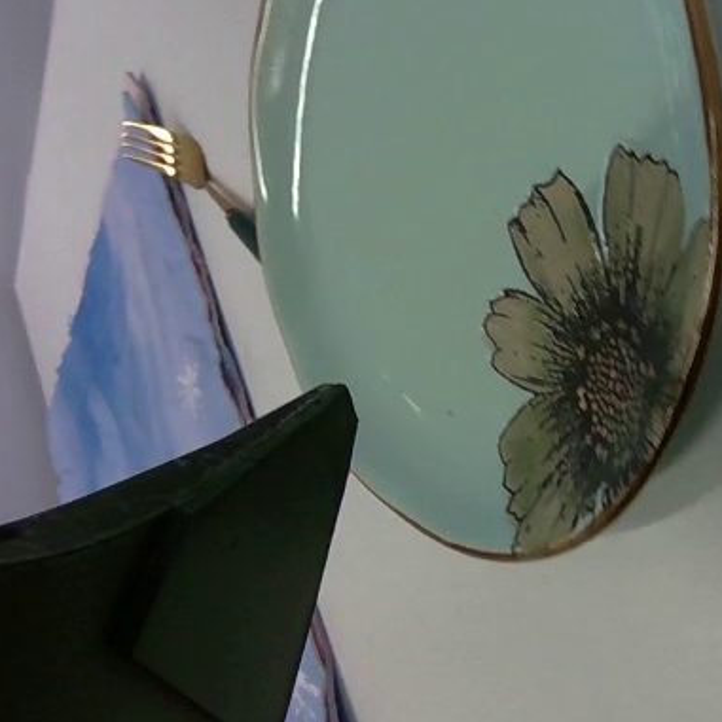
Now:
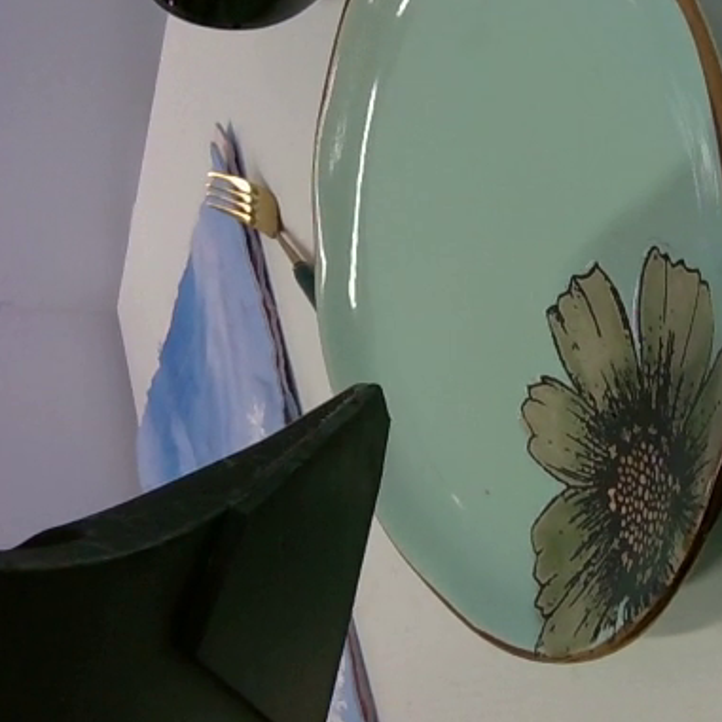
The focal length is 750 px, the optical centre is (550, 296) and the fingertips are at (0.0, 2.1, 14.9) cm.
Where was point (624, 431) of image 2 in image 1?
[592, 330]
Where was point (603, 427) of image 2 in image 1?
[570, 330]
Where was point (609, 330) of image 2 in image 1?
[574, 234]
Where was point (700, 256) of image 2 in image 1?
[668, 146]
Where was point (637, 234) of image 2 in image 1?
[601, 135]
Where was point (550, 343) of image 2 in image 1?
[512, 255]
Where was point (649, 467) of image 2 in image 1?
[619, 360]
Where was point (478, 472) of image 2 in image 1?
[440, 392]
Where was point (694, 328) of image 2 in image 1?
[663, 218]
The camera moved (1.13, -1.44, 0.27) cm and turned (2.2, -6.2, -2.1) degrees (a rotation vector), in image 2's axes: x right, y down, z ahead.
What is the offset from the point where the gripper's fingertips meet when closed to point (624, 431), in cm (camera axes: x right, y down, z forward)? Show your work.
Same point in image 1: (592, 330)
Lens distortion: small
Corrected for the turn = (592, 330) rotated by (-2.2, 6.2, 2.1) degrees = (673, 363)
Parallax in y = 363 - 431 = -68 px
Pixels from centre = 363 - 296 = 67 px
Depth = (focal length · move down - pixels from centre · move ahead) / parallax = (750 · (-1.44) - 67 · 0.27) / (-68) = (-1080 - 18.09) / (-68) = -1098.09 / (-68) = 16.1 cm
Right of the camera = (x - centre x) · depth / focal length = (624 - 550) · 16.1 / 750 = 1.6 cm
Down from the camera = (y - centre y) · depth / focal length = (431 - 296) · 16.1 / 750 = 2.9 cm
From the fingertips = (right, down, depth) - fingertips = (1.6, 2.9, 16.1) - (0.0, 2.1, 14.9) = (1.6, 0.8, 1.2) cm
Between the fingers? maybe
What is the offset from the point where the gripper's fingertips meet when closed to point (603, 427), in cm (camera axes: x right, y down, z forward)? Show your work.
Same point in image 1: (570, 330)
Lens distortion: small
Corrected for the turn = (570, 330) rotated by (-2.2, 6.2, 2.1) degrees = (650, 362)
Parallax in y = 362 - 427 = -65 px
Pixels from centre = 362 - 296 = 66 px
Depth = (focal length · move down - pixels from centre · move ahead) / parallax = (750 · (-1.44) - 66 · 0.27) / (-65) = (-1080 - 17.82) / (-65) = -1097.82 / (-65) = 16.9 cm
Right of the camera = (x - centre x) · depth / focal length = (603 - 550) · 16.9 / 750 = 1.2 cm
Down from the camera = (y - centre y) · depth / focal length = (427 - 296) · 16.9 / 750 = 3.0 cm
From the fingertips = (right, down, depth) - fingertips = (1.2, 3.0, 16.9) - (0.0, 2.1, 14.9) = (1.2, 0.9, 2.0) cm
Between the fingers? no
